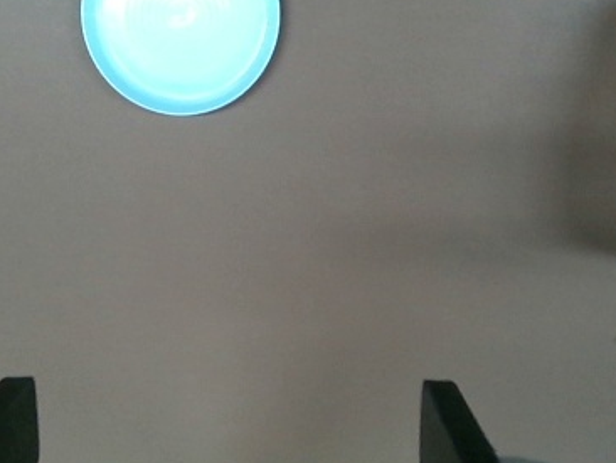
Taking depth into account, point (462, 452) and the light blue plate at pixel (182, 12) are 21.1 inches apart.
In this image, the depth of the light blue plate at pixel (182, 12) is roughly 22.9 inches.
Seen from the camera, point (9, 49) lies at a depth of 23.5 inches.
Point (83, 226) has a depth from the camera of 25.4 inches.
